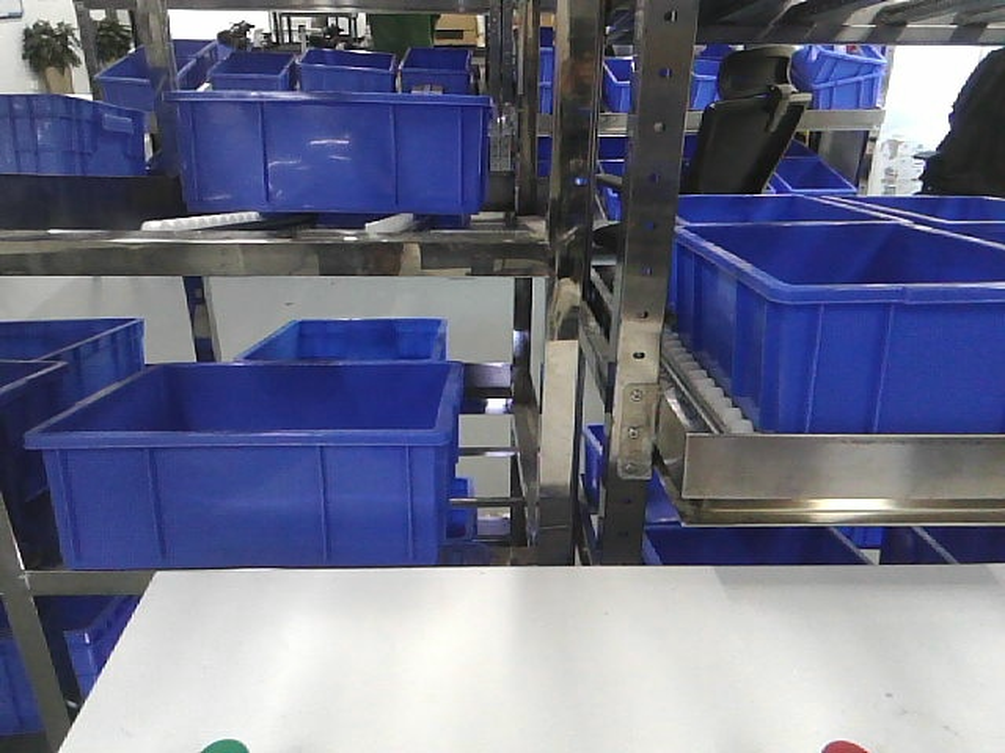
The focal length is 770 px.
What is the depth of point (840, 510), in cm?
82.0
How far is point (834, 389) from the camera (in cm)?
76.8
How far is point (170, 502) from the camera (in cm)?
90.2
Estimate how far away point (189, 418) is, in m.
1.220
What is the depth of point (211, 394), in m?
1.208
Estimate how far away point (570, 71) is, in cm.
71.2
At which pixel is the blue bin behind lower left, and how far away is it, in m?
(341, 338), 1.616 m
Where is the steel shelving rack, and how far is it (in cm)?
(705, 476), 77.2 cm
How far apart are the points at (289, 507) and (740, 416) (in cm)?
52.7
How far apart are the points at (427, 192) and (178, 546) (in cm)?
60.5
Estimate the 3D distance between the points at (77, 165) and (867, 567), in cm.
123.9
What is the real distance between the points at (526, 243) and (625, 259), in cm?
10.8
